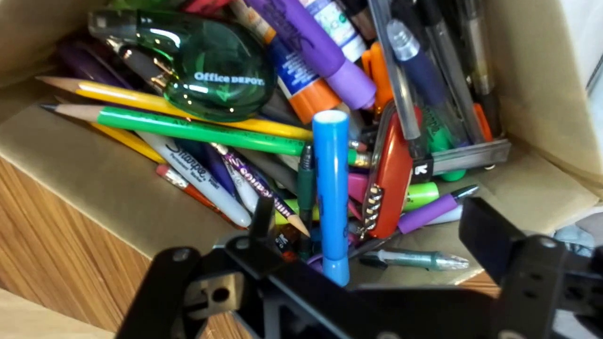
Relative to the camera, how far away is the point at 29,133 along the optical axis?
5.56 inches

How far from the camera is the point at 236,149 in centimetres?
19.6

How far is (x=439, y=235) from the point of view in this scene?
8.89 inches

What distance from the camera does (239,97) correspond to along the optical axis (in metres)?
0.16

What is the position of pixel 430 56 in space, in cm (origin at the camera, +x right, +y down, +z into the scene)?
(5.9, -5.4, 16.2)

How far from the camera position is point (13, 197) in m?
0.26

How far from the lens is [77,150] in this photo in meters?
0.16

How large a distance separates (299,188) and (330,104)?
0.173ft

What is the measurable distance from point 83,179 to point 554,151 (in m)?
0.24

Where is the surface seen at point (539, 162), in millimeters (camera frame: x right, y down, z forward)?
(141, -6, 206)

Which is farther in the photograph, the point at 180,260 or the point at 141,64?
the point at 141,64

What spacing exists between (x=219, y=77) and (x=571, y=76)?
0.15m

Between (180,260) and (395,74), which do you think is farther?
(395,74)

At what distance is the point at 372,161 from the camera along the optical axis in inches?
7.90

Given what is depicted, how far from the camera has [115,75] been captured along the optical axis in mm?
168

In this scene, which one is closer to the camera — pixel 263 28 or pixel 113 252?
pixel 263 28

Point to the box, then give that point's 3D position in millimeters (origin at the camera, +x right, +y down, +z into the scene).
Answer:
[537, 85], at (110, -41, 163)

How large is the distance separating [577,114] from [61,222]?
341mm
